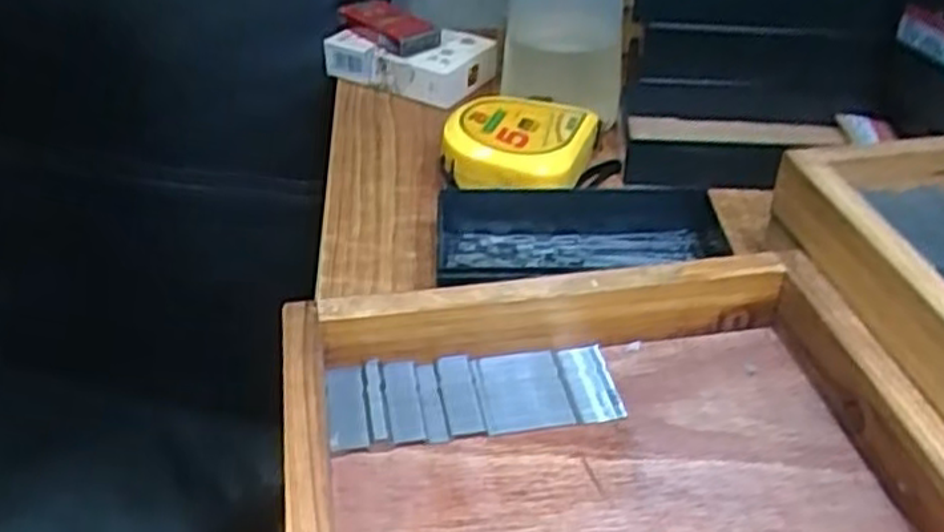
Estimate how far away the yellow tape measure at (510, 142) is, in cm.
42.9
